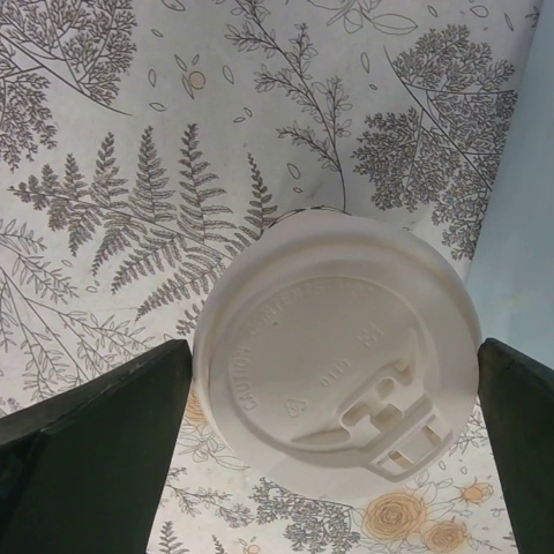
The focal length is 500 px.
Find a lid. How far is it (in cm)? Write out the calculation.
Position in the image: (337, 341)
Opposite edges: (239, 456), (440, 255)
Size in the image = sqrt((440 - 239)**2 + (456 - 255)**2) = 284 px
Real size ~ 8.6 cm
Distance from the camera = focal length * real size / size in the image = 500 * 8.6 / 284 = 15.1 cm
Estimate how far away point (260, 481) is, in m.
0.30
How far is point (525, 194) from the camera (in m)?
0.21
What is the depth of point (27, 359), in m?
0.26
